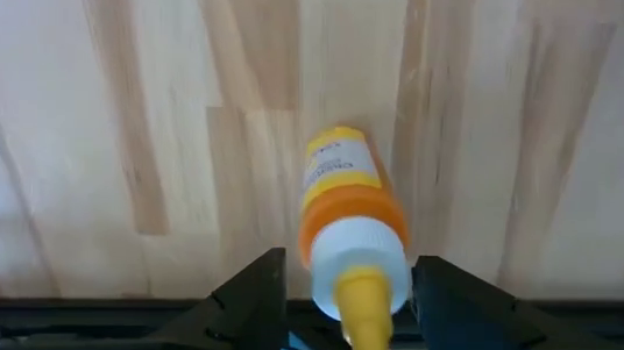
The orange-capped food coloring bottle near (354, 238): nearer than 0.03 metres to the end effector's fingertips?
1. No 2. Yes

2

